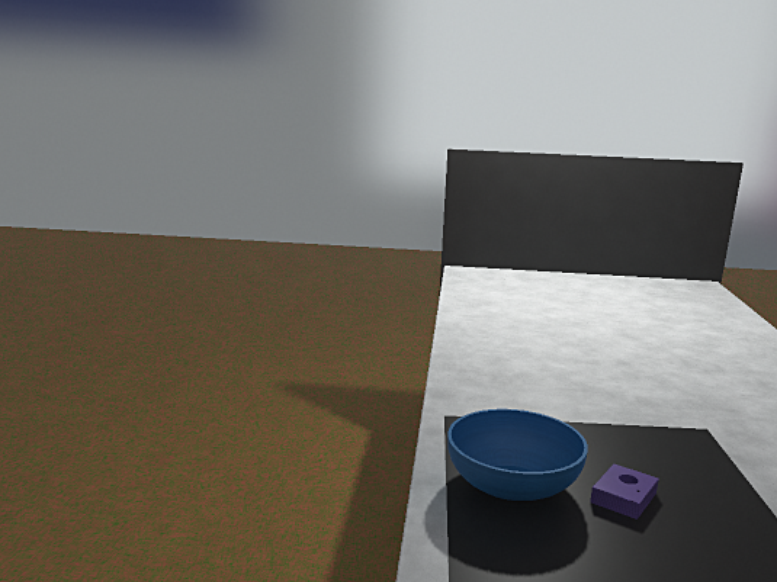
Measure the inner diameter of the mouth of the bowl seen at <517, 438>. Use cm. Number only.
18.1
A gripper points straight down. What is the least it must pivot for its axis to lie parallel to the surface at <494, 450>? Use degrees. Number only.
52
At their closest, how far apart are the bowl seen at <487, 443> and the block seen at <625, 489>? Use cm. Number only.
2.4
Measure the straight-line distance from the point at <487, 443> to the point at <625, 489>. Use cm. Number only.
20.8
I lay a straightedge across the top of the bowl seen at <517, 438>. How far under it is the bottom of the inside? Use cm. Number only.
6.8
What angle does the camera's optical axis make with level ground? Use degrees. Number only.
16
